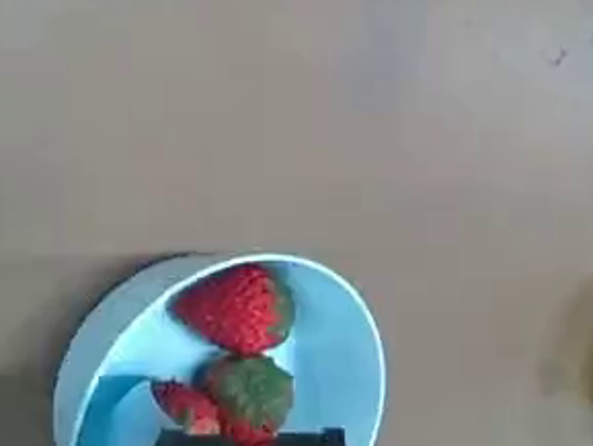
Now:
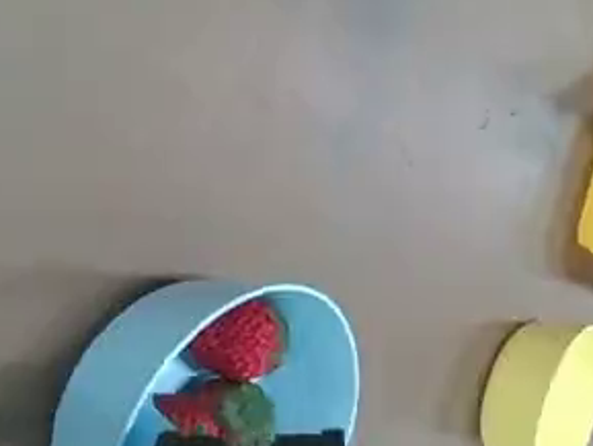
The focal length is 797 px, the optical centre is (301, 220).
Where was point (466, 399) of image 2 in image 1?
[580, 363]
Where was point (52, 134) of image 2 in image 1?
[11, 124]
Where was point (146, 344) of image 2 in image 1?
[115, 324]
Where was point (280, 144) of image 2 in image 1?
[285, 108]
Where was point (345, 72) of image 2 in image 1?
[359, 23]
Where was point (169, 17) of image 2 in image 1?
out of view
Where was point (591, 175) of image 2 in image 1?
out of view
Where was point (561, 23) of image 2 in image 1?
out of view
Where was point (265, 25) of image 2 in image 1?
out of view
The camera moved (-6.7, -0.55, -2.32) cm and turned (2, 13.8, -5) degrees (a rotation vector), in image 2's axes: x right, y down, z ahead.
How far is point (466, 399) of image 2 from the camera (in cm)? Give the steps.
Match in image 1: (580, 363)
Lens distortion: small
Without the rotation = (580, 363) rotated by (-2, -13.8, 5) degrees = (365, 399)
Parallax in x = 365 - 466 = -101 px
Pixels from centre = 365 - 301 = 64 px
Depth = (focal length × move right - pixels from centre × move ahead) / parallax = (797 × (-6.7) - 64 × (-2.32)) / (-101) = (-5339.9 - (-148.48)) / (-101) = -5191.42 / (-101) = 51.4 cm
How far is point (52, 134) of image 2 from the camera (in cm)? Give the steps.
Match in image 1: (11, 124)
Lens distortion: small
Without the rotation = (11, 124) rotated by (-2, -13.8, 5) degrees = (-220, 105)
Parallax in x = -220 - 52 = -272 px
Pixels from centre = -220 - 301 = -521 px
Depth = (focal length × move right - pixels from centre × move ahead) / parallax = (797 × (-6.7) - (-521) × (-2.32)) / (-272) = (-5339.9 - 1208.72) / (-272) = -6548.62 / (-272) = 24.1 cm
